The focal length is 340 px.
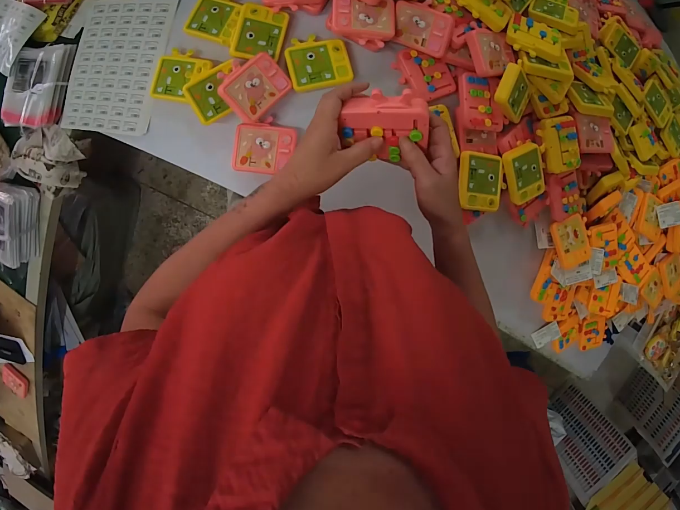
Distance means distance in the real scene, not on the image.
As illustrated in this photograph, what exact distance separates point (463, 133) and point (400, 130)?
0.931 feet

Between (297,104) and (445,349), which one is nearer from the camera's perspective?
(445,349)

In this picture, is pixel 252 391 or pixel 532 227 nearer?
pixel 252 391

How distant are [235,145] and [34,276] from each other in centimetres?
60.1

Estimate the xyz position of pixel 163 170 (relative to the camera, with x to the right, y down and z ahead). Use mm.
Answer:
(-679, -341, 1183)

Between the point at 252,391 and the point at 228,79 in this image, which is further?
the point at 228,79

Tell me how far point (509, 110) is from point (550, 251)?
33.7cm

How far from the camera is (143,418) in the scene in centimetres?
16.2

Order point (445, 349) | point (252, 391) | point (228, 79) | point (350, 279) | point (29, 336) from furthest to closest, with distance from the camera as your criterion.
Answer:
point (29, 336) > point (228, 79) > point (350, 279) > point (445, 349) > point (252, 391)

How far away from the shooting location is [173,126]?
1.763 feet

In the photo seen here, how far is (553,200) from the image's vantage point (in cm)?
60.6

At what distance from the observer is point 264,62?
0.48 metres

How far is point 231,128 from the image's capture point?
21.83 inches

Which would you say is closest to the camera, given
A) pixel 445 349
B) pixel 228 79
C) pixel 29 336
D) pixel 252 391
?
pixel 252 391

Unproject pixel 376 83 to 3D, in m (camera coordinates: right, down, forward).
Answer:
(0.073, -0.306, 0.557)

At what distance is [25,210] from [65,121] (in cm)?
20.7

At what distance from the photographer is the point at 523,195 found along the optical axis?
0.58 m

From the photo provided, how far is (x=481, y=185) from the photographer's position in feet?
1.89

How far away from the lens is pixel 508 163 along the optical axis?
552 mm

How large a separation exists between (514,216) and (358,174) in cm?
34.2

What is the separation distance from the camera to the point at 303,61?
0.51 metres

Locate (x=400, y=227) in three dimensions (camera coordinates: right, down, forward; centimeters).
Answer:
(6.0, -2.7, 33.5)

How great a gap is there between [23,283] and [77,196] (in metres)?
0.39
